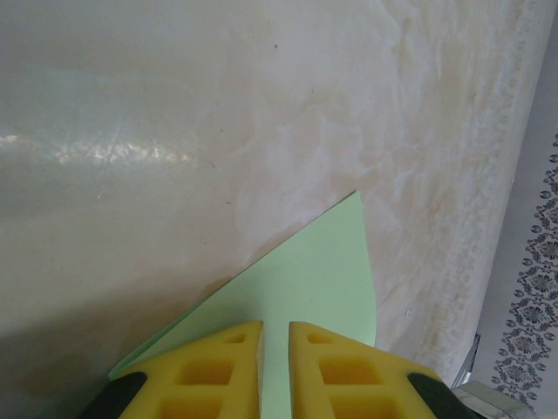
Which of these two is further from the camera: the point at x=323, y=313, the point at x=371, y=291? The point at x=371, y=291.
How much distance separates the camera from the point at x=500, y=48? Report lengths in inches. 10.6 in.
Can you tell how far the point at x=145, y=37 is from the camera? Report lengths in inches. 2.3 in.
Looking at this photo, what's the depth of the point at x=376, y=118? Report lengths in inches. 5.1 in.
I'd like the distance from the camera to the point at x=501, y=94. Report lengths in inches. 12.4 in.
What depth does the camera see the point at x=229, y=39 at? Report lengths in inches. 2.8 in.
